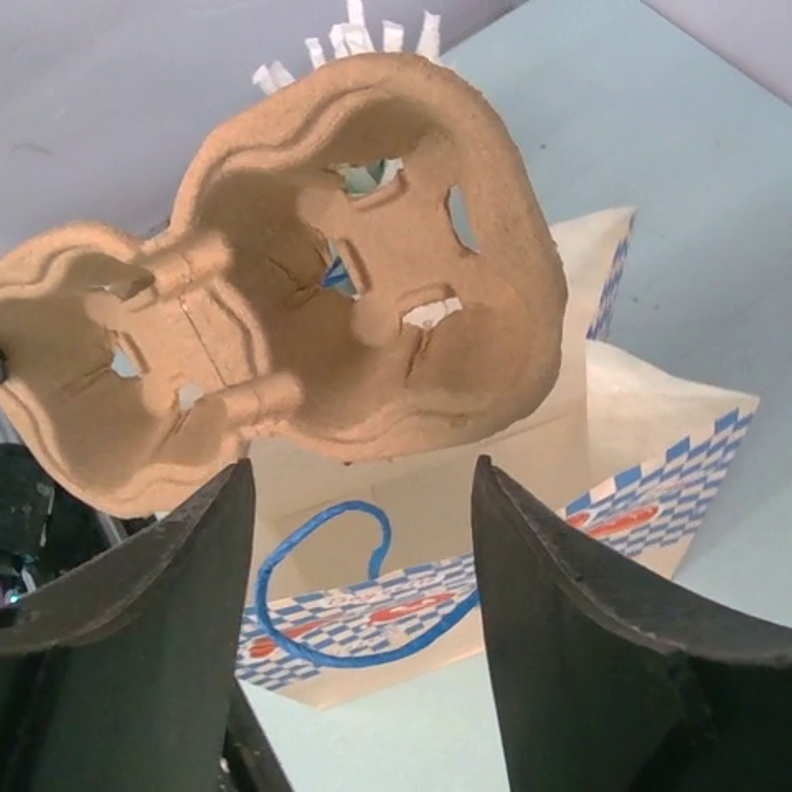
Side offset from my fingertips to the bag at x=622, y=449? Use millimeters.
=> right by 105
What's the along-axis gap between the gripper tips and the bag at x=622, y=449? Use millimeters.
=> 84
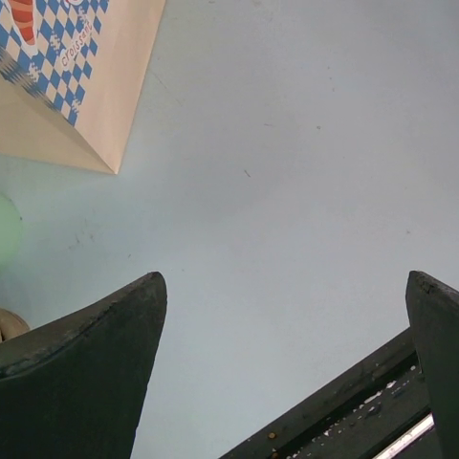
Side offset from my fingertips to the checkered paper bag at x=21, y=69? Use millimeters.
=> left by 180
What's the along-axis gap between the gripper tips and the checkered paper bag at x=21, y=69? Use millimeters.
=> 179
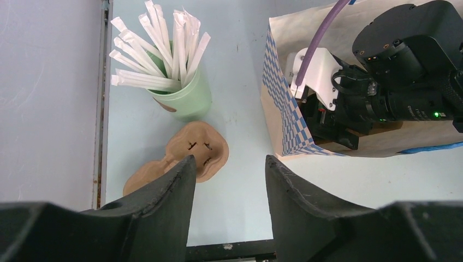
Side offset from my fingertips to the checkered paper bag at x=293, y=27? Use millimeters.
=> right by 79
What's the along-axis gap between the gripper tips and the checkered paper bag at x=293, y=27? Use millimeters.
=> 207
